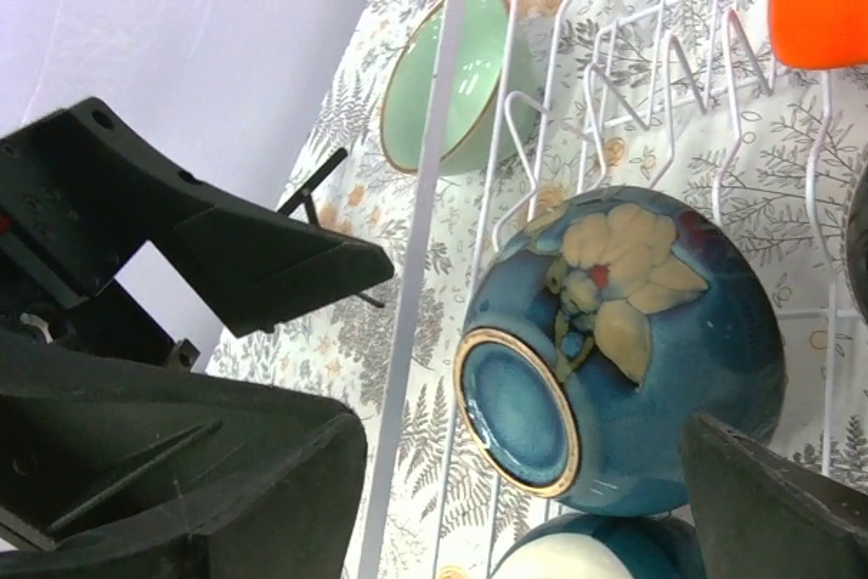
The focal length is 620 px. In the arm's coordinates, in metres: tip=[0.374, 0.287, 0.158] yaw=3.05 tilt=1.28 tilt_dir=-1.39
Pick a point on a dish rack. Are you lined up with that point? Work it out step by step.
Dish rack: pixel (741, 78)
Spot straight below the gripper: (621, 446)
Offset right in the image ≈ 0.010 m
Offset up in the image ≈ 0.194 m
Image right, in the arm's axes = (cos(yaw), sin(yaw)) = (cos(3.05), sin(3.05)) = (-0.996, 0.091)
Image up, in the arm's axes = (-sin(yaw), cos(yaw)) = (-0.091, -0.996)
Move = offset right × image right + offset up × image up = 0.010 × (-0.996, 0.091) + 0.194 × (-0.091, -0.996) = (-0.028, -0.192) m
New position = tip + move = (0.374, 0.287) + (-0.028, -0.192) = (0.346, 0.095) m
Distance to move = √((-0.028)² + (-0.192)²) = 0.194 m
Lined up (within 0.02 m)? 0.194 ≥ 0.02, so no
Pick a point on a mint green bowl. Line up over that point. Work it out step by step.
Mint green bowl: pixel (480, 58)
Spot straight below the gripper: (621, 446)
Offset right in the image ≈ -0.146 m
Offset up in the image ≈ 0.283 m
Image right, in the arm's axes = (cos(yaw), sin(yaw)) = (cos(3.05), sin(3.05)) = (-0.996, 0.091)
Image up, in the arm's axes = (-sin(yaw), cos(yaw)) = (-0.091, -0.996)
Move = offset right × image right + offset up × image up = -0.146 × (-0.996, 0.091) + 0.283 × (-0.091, -0.996) = (0.120, -0.295) m
New position = tip + move = (0.374, 0.287) + (0.120, -0.295) = (0.494, -0.008) m
Distance to move = √(0.120² + (-0.295)²) = 0.318 m
Already lined up (within 0.02 m)? 0.318 ≥ 0.02, so no
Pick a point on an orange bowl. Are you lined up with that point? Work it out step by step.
Orange bowl: pixel (842, 32)
Spot straight below the gripper: (621, 446)
Offset right in the image ≈ 0.072 m
Offset up in the image ≈ 0.119 m
Image right, in the arm's axes = (cos(yaw), sin(yaw)) = (cos(3.05), sin(3.05)) = (-0.996, 0.091)
Image up, in the arm's axes = (-sin(yaw), cos(yaw)) = (-0.091, -0.996)
Move = offset right × image right + offset up × image up = 0.072 × (-0.996, 0.091) + 0.119 × (-0.091, -0.996) = (-0.083, -0.112) m
New position = tip + move = (0.374, 0.287) + (-0.083, -0.112) = (0.291, 0.175) m
Distance to move = √((-0.083)² + (-0.112)²) = 0.139 m
Lined up (within 0.02 m)? 0.139 ≥ 0.02, so no
